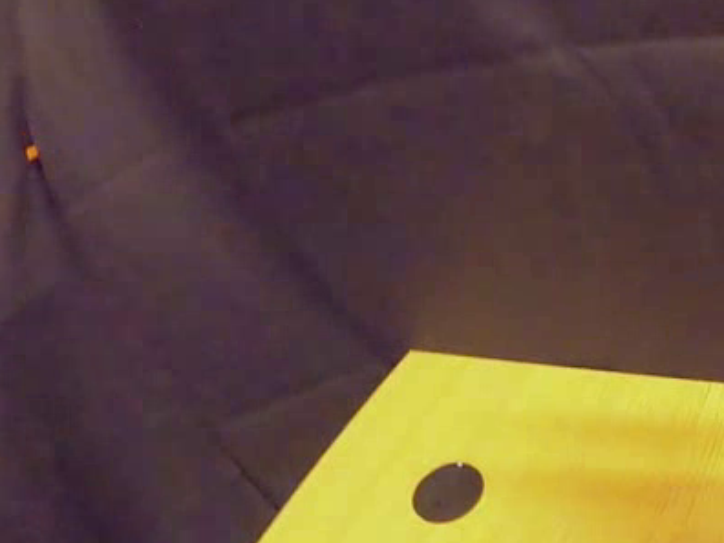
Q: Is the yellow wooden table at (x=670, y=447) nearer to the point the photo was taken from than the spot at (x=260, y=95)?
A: yes
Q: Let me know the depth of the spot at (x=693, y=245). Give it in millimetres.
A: 297 mm
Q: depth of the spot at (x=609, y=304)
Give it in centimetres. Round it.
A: 38 cm
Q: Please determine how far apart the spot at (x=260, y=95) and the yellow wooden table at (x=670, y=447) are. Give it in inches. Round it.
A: 17 in
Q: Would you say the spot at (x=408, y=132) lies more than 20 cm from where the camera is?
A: yes
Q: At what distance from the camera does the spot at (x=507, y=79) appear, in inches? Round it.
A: 12 in
